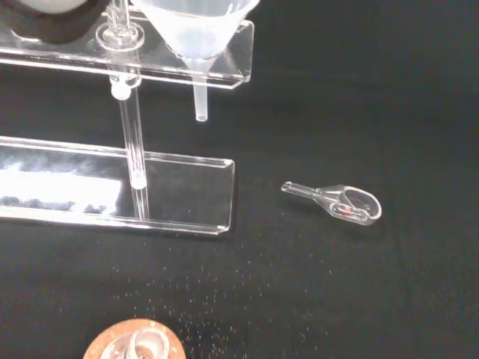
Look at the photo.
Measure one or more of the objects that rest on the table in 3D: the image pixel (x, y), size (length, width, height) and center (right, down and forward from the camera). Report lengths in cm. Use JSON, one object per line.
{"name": "clear plastic scoop", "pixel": [351, 204], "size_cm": [10.4, 2.8, 2.3], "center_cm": [9.8, 2.3, 48.7]}

